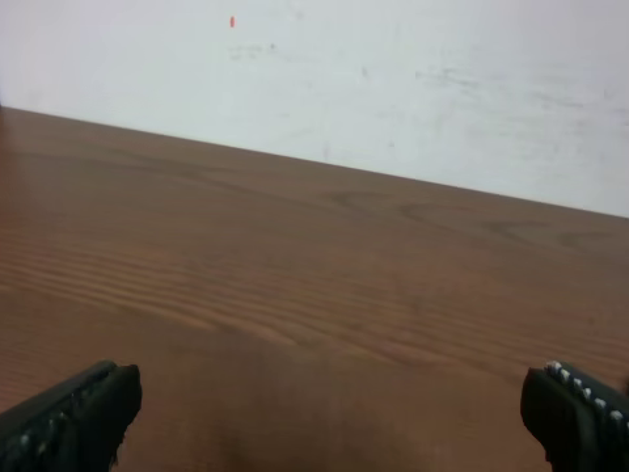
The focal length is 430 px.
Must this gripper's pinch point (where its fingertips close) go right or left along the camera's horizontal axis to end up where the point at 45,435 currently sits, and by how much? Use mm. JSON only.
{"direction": "left", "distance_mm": 48}

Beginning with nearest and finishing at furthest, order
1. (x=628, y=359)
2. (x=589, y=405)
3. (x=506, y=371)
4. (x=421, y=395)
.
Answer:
(x=589, y=405)
(x=421, y=395)
(x=506, y=371)
(x=628, y=359)

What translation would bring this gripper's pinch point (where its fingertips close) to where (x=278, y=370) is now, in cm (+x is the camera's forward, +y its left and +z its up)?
(20.5, 2.9, -6.0)

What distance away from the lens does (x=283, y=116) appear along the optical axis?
589 mm

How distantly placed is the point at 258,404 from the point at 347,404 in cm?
5.9

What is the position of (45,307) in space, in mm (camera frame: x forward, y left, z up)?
(324, 200, -53)

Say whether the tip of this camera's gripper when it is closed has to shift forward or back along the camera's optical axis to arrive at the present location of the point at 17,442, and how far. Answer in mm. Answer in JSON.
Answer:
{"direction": "back", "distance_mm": 29}

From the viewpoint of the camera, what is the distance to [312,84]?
0.56m

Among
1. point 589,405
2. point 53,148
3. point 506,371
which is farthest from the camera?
point 53,148

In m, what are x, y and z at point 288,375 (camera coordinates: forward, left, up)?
(0.297, 0.017, -0.097)

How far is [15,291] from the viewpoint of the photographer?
0.34 meters

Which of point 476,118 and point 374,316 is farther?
point 476,118

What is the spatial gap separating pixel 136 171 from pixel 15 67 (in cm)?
26.9

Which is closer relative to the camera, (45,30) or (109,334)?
(109,334)

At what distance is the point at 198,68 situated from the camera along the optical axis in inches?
22.59

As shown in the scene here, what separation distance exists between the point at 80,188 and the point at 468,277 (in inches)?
16.75

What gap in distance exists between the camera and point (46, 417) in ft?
0.24

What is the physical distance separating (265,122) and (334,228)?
21.8cm

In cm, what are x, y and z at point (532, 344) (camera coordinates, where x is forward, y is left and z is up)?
(35.0, -18.4, -9.1)

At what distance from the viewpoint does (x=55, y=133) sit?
587 mm

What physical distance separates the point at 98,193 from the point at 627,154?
0.66 metres

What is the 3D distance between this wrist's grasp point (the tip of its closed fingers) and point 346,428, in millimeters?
194

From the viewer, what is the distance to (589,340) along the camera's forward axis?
14.28 inches

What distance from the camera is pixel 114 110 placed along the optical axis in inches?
24.41

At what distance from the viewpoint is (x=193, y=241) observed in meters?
0.42

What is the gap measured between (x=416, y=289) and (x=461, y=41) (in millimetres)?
322

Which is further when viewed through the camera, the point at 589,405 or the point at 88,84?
the point at 88,84
